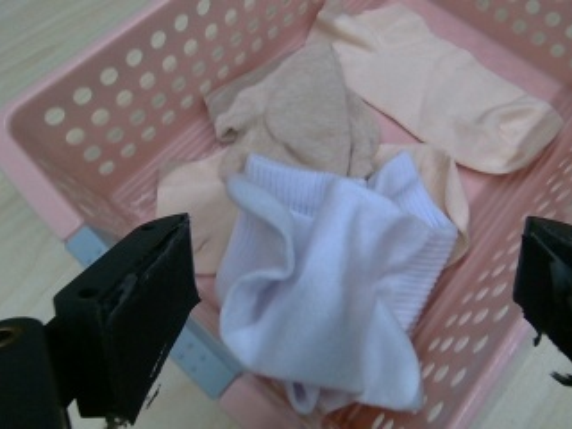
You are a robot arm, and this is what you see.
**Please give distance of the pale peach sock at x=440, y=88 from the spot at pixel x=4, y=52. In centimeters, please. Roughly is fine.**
31 cm

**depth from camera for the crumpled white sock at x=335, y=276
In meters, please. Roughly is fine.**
0.15 m

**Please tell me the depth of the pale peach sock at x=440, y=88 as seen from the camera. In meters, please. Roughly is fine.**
0.26 m

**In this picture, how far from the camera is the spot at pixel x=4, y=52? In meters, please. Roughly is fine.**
0.29 m

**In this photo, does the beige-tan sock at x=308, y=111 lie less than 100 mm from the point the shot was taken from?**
No

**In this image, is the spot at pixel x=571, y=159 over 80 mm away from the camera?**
Yes

